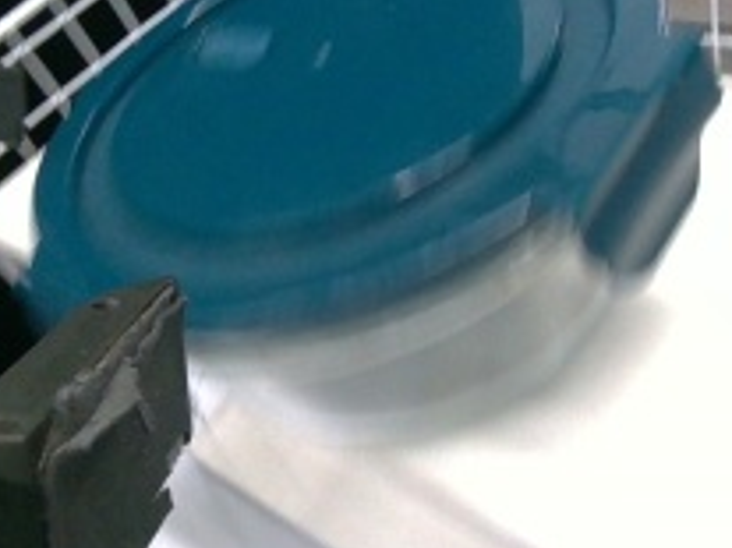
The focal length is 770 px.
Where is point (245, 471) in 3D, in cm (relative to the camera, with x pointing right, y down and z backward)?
(-6.6, 11.0, -42.9)

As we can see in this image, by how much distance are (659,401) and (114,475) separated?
34.1 cm

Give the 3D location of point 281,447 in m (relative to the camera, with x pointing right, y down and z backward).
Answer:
(-0.046, 0.096, -0.431)

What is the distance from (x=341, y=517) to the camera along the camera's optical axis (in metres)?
0.39

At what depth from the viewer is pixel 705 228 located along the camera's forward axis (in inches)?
17.04

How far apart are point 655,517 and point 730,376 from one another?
0.08 meters

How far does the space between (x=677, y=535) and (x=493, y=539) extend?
8.2 cm

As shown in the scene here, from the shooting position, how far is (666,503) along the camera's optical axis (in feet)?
1.11

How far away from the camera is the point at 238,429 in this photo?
0.45 m

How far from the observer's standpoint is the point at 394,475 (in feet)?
1.30

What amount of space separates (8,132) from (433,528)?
253mm

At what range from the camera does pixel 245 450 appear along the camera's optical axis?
43.7cm

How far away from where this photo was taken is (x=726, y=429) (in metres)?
0.35

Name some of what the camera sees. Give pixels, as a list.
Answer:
- container (351, 121)

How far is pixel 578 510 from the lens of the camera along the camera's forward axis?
0.35 metres
